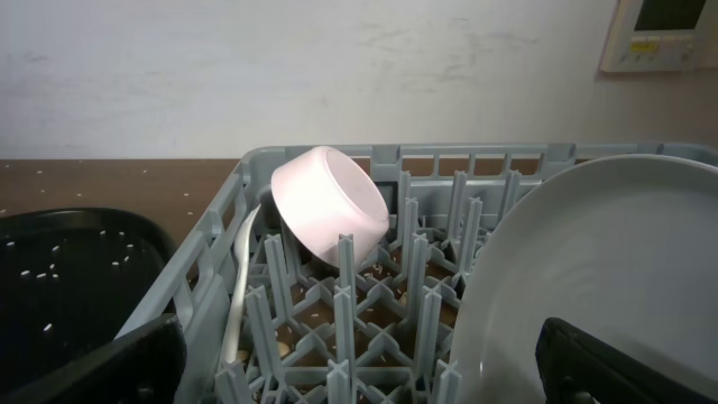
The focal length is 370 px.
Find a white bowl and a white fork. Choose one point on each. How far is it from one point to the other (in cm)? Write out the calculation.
White bowl: at (331, 208), depth ≈ 29.1 cm
White fork: at (238, 282), depth ≈ 31.1 cm
Difference across the image ≈ 10.3 cm
Depth difference = 31.1 − 29.1 = 2.0 cm
Total distance = √(difference across the image² + depth difference²) = √(10.3² + 2.0²) = 10.5 cm
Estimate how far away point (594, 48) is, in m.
0.533
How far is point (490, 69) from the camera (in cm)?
55.3
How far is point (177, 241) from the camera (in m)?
0.420
